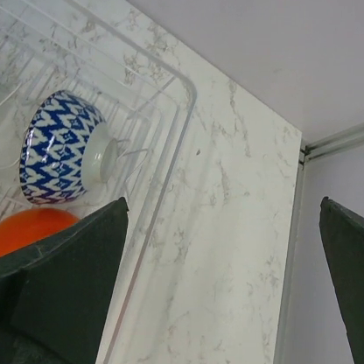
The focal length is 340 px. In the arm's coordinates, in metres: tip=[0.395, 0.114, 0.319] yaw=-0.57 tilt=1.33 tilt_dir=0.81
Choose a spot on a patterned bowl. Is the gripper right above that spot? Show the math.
Patterned bowl: at (60, 146)
Where the gripper would land: (53, 268)
Offset right in the picture ~ -0.038 m, after correcting for the viewing angle (in raw pixels, the point is right of the landing spot)
Offset up in the picture ~ 0.087 m
Picture right, in the arm's axes = (cos(yaw), sin(yaw)) = (cos(-0.57), sin(-0.57)) = (0.842, -0.540)
Picture up, in the arm's axes = (-sin(yaw), cos(yaw)) = (0.540, 0.842)
Move = offset right * picture right + offset up * picture up = -0.038 * (0.842, -0.540) + 0.087 * (0.540, 0.842) = (0.015, 0.094) m
New position = tip + move = (0.395, 0.114) + (0.015, 0.094) = (0.410, 0.208) m
Length of the move = sqrt(0.015**2 + 0.094**2) = 0.095 m
Lined up (within 0.02 m)? 0.095 >= 0.02, so no
